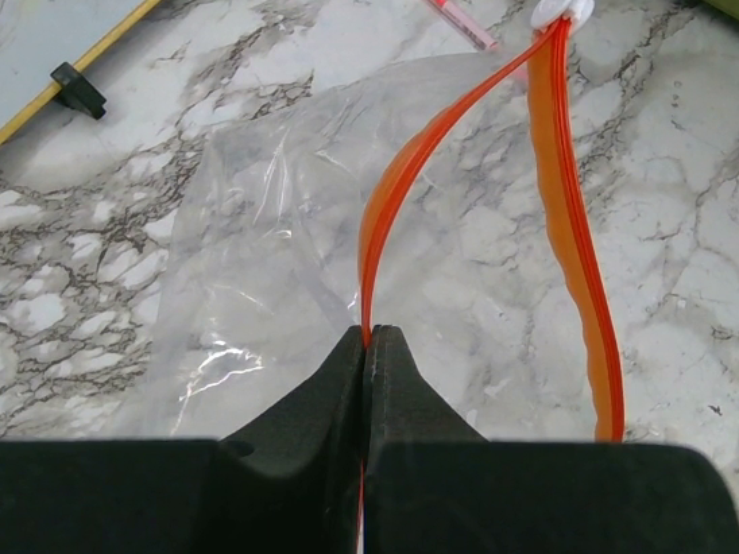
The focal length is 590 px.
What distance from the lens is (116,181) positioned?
374mm

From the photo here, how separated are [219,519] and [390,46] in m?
0.417

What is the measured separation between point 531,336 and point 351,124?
0.178m

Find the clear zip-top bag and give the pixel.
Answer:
(266, 245)

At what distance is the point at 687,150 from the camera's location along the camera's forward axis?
15.24 inches

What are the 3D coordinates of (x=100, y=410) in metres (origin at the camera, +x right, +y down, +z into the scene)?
(-0.147, 0.073, 0.328)

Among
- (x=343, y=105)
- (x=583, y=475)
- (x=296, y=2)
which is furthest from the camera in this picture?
(x=296, y=2)

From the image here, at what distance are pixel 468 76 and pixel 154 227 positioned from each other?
230 millimetres

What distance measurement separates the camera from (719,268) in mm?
358

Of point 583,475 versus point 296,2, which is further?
point 296,2

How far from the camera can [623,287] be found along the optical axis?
1.160 ft

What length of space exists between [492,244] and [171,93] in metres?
0.237

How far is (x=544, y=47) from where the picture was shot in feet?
0.513

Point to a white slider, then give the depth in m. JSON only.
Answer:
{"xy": [560, 3], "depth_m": 0.151}

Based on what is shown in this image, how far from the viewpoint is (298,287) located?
349mm

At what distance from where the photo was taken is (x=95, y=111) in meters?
0.373

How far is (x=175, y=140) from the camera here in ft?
1.262

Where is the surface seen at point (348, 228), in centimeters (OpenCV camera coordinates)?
(-1.2, -3.0, 35.8)

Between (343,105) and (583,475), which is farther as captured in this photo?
(343,105)
